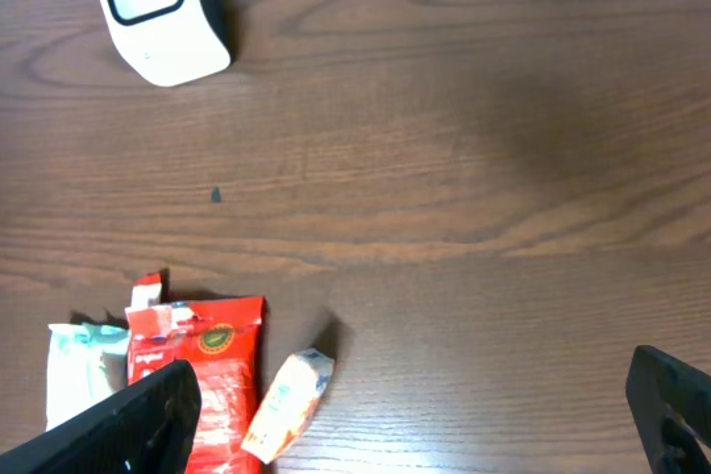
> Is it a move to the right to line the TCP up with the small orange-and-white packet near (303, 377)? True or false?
false
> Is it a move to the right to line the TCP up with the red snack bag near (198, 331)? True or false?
false
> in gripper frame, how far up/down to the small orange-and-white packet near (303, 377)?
It's 14.7 cm down in the gripper's frame.
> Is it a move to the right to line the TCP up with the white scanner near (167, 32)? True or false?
false
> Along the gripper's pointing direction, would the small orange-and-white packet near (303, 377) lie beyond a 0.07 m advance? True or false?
true
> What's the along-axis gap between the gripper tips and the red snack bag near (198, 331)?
21.5 cm or so.
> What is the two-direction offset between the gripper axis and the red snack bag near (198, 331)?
Move 17.1 cm left and 14.8 cm down.
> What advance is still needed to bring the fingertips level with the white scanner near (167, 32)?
About 34.0 cm.
